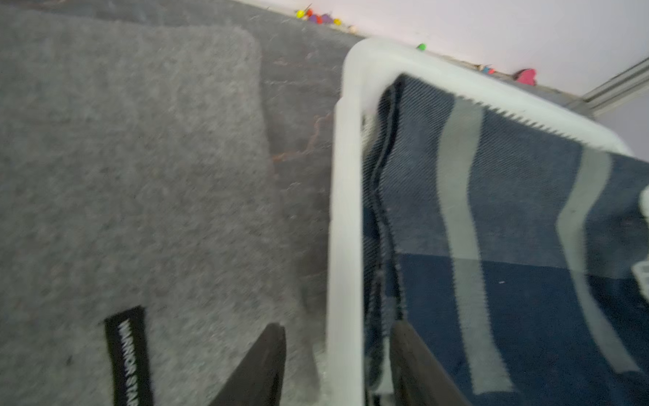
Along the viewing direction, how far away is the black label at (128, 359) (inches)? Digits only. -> 5.3
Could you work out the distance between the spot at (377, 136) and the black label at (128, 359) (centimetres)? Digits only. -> 20.5
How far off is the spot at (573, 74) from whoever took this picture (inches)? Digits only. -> 18.0
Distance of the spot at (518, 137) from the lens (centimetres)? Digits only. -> 21.6
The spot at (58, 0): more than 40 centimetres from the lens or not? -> no
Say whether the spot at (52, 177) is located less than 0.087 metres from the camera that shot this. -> no
